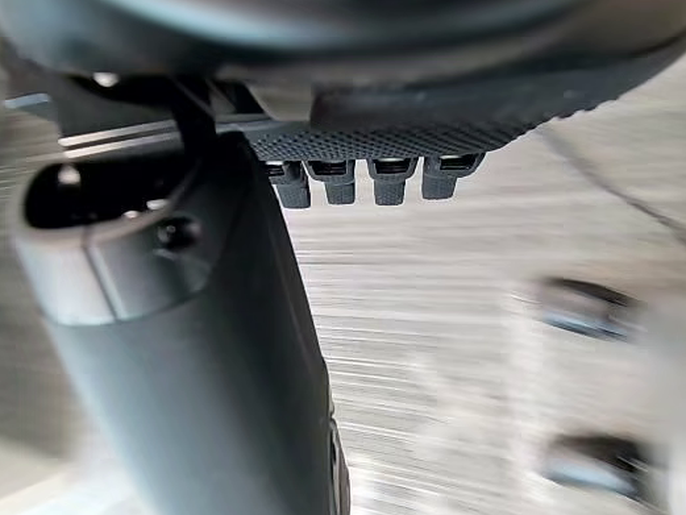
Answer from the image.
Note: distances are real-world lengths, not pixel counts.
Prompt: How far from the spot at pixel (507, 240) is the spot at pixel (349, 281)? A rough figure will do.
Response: around 26cm

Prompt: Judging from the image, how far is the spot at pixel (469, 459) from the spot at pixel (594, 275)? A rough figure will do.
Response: around 33cm

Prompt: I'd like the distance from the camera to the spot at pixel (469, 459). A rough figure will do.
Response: around 59cm

